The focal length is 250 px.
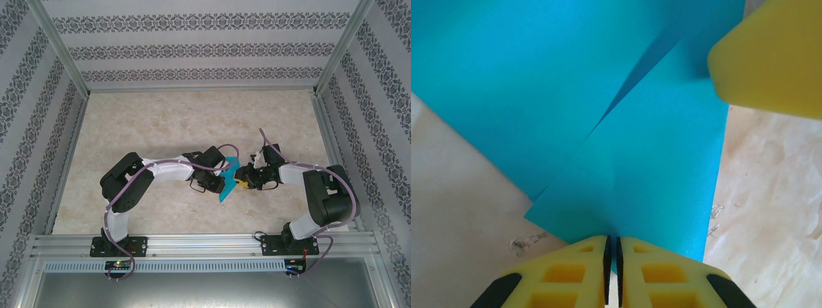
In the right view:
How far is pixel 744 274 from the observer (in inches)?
5.22

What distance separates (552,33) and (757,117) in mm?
96

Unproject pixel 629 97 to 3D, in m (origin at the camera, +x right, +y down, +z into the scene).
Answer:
(0.006, -0.020, 0.088)

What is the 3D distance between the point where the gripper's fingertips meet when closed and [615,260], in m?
0.008

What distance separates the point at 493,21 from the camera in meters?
0.068

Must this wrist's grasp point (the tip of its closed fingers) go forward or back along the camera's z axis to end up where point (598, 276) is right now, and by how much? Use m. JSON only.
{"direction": "back", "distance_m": 0.030}

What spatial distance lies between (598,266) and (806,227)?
14.5 cm

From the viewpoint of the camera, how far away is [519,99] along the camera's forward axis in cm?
7.4

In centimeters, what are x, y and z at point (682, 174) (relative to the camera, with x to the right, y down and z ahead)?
(2.8, 0.7, 10.2)

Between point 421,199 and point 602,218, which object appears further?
point 602,218

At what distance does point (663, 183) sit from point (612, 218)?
24 mm

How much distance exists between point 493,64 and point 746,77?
6.7cm

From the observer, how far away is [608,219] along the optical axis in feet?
0.305

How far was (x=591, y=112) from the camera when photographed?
83 mm

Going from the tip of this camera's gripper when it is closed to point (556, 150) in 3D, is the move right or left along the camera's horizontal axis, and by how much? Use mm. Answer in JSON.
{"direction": "left", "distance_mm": 19}

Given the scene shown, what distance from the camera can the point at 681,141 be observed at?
3.91 inches

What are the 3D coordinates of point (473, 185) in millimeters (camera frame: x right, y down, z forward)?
(-41, 9, 74)

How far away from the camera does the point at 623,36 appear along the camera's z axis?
8.3 centimetres

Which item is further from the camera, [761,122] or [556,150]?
[761,122]

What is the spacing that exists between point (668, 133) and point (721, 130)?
2.6 centimetres

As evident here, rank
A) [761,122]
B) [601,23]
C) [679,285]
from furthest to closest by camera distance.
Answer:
[761,122] → [601,23] → [679,285]

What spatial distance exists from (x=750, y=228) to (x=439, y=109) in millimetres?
141

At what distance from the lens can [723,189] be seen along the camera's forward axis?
0.115 metres

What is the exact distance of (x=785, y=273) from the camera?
0.148 m

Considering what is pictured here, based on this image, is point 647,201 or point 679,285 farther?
point 647,201

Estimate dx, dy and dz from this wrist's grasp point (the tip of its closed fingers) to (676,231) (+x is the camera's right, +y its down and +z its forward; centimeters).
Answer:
(2.7, -0.2, 1.3)

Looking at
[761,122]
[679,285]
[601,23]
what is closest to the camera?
[679,285]
